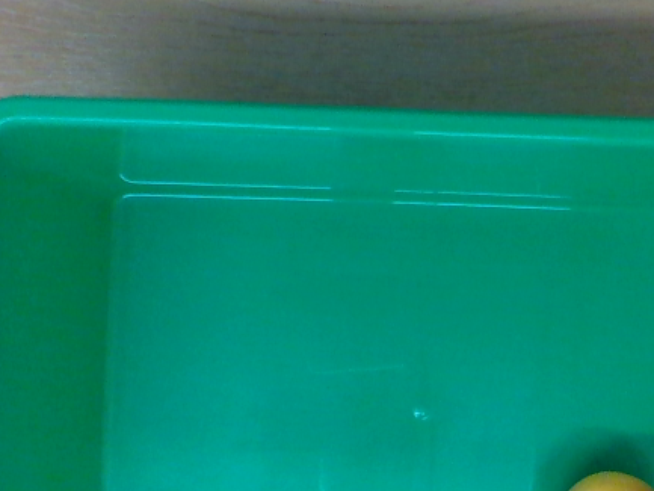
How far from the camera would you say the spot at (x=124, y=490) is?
That's 504 millimetres.

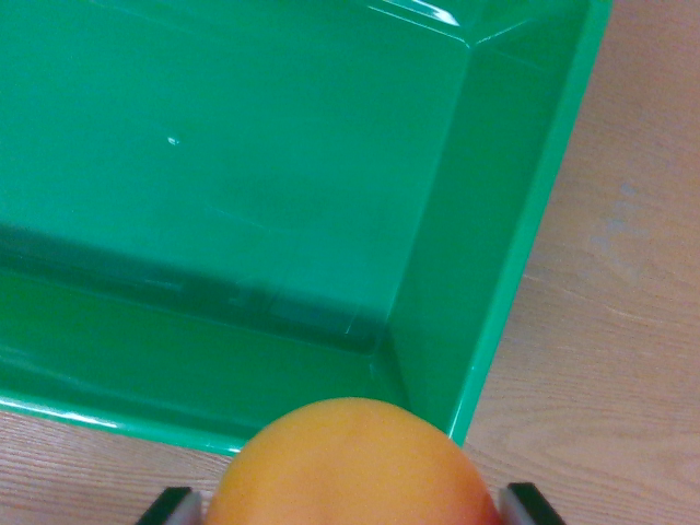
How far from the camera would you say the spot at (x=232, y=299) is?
That's 459 millimetres.

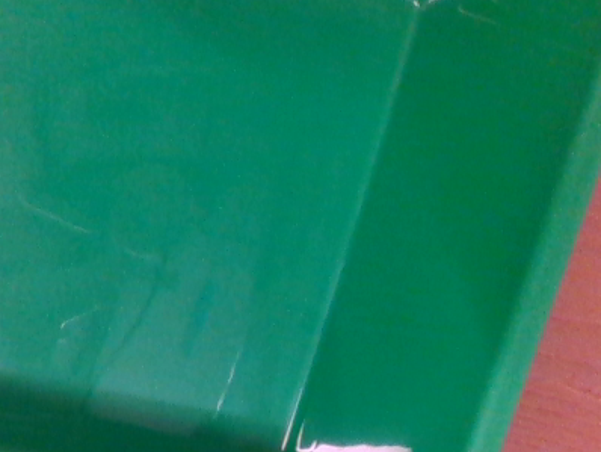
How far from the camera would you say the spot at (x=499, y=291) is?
That's 289 millimetres.

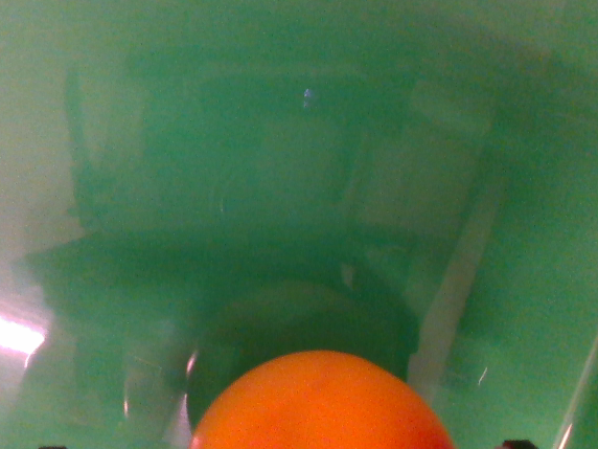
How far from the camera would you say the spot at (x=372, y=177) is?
That's 156 millimetres.

